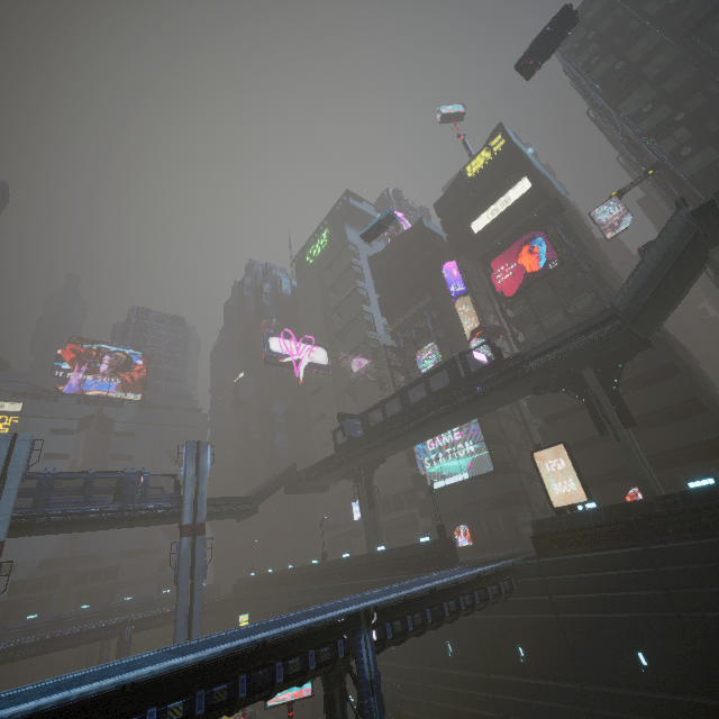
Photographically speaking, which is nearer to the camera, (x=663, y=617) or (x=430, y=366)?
(x=663, y=617)

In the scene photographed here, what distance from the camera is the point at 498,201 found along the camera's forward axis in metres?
41.5

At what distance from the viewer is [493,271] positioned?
3897 centimetres

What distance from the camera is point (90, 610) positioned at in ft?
184

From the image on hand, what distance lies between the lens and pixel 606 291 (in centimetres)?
3375

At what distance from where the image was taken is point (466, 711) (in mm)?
23766

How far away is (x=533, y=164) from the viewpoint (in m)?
43.2

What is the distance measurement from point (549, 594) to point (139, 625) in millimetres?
52856

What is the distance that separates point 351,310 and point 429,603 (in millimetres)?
57473

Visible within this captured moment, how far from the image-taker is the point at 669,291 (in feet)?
72.4

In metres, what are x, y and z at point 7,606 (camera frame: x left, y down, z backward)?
(66.13, 46.30, -67.50)

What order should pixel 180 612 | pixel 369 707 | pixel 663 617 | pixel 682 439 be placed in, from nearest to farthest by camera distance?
pixel 369 707, pixel 663 617, pixel 682 439, pixel 180 612

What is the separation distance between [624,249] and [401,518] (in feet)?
228

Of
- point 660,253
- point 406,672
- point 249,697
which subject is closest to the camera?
point 249,697

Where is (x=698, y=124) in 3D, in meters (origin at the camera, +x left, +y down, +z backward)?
(-26.32, -18.29, -27.94)

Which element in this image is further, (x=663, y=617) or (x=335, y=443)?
(x=335, y=443)

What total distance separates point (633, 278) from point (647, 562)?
15791 mm

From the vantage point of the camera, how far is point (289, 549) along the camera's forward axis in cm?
6962

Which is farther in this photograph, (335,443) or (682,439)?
(335,443)

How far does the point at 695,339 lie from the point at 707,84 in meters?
53.3

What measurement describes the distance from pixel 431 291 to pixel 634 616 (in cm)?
3921

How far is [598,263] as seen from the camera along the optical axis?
3625 centimetres

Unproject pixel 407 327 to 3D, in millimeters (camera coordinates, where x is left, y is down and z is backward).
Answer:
(-6873, -4609, -51750)
